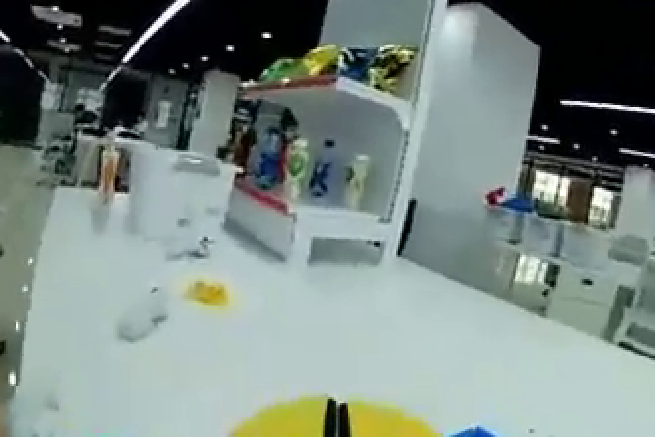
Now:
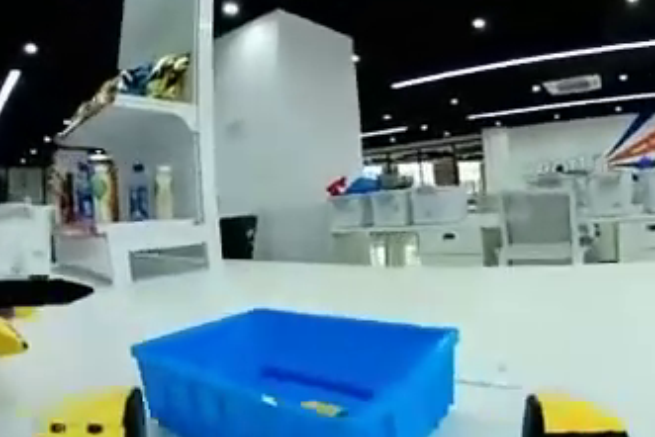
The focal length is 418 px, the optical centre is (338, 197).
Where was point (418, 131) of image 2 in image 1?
[569, 148]
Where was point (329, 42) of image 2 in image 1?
[519, 47]
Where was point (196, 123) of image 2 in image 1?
[409, 123]
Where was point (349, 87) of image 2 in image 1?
[527, 96]
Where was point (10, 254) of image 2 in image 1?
[180, 202]
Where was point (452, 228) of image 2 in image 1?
[591, 274]
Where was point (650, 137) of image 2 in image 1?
out of view
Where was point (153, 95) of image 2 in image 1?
[373, 84]
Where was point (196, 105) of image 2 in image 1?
[412, 104]
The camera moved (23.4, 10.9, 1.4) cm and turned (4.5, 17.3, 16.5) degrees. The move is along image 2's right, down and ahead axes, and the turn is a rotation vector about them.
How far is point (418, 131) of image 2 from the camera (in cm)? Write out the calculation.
In image 1: (569, 148)
Lens distortion: too large to triangulate
Estimated depth: about 598.8 cm
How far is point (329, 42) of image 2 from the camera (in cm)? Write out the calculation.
In image 1: (519, 47)
Lens distortion: too large to triangulate
Estimated depth: about 368.8 cm
